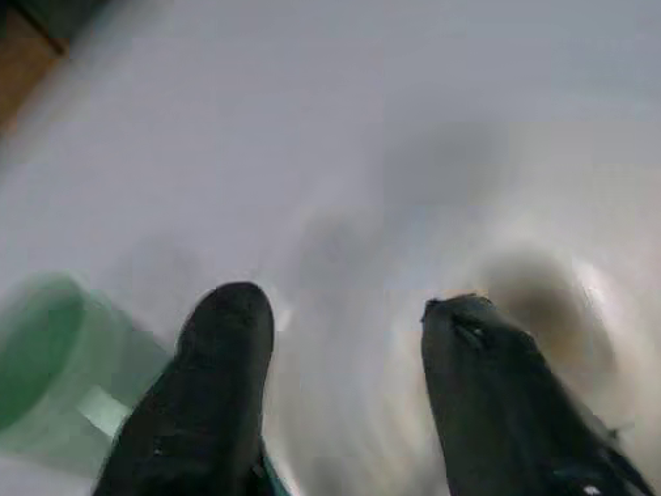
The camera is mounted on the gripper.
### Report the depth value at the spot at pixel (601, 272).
22.7 centimeters

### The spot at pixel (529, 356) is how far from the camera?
7.3 centimeters

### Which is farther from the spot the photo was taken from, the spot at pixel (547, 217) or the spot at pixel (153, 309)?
The spot at pixel (153, 309)

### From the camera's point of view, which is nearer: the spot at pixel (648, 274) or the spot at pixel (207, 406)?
The spot at pixel (207, 406)

